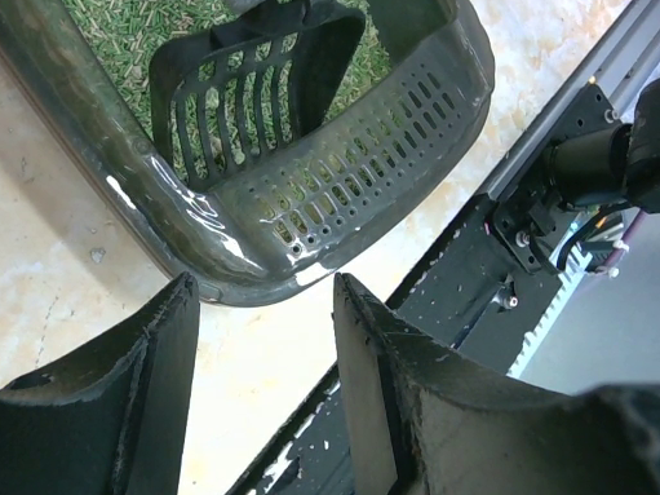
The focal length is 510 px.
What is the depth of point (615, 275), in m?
0.472
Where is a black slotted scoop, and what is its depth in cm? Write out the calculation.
Pixel: (240, 88)
Edges: (154, 131), (363, 29)
Size in the image = √((363 − 154)² + (131 − 29)²) = 233 px
True size ≈ 10.3 cm
Depth = focal length × true size / size in the image = 510 × 10.3 / 233 = 22.5 cm
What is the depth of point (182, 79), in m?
0.191
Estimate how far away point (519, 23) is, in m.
0.454
